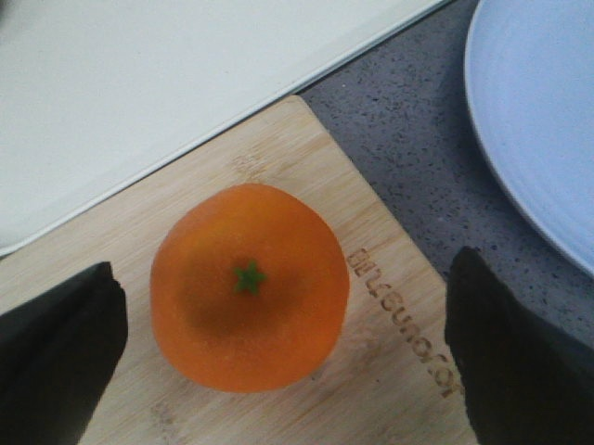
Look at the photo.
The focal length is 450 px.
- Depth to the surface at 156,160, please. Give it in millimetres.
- 232 millimetres
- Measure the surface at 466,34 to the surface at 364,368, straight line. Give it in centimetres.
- 19.9 centimetres
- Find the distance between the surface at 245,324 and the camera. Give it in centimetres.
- 14.7 centimetres
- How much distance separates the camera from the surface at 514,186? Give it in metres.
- 0.207 metres
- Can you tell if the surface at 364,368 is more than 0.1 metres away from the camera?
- Yep
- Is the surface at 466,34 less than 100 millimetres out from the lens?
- Nope
